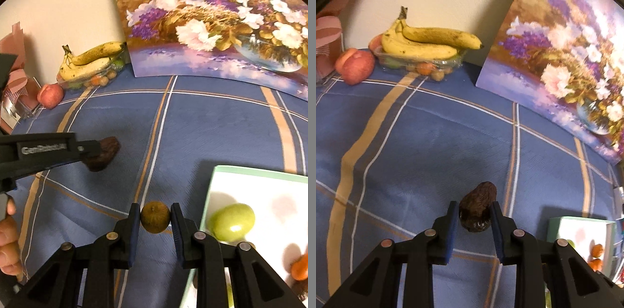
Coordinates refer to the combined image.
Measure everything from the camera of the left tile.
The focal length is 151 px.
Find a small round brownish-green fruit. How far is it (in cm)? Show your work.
Position in the image: (155, 217)
Edge pixels: (155, 200), (155, 234)
Apparent size = 234 - 200 = 34 px
True size: about 2.7 cm
Depth = focal length * true size / apparent size = 151 * 2.7 / 34 = 12.0 cm
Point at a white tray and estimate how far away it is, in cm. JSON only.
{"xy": [277, 196], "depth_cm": 14.3}
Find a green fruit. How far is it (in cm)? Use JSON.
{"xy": [232, 222], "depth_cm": 11.9}
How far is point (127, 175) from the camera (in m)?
0.202
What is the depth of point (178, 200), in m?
0.174
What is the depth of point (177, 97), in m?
0.246
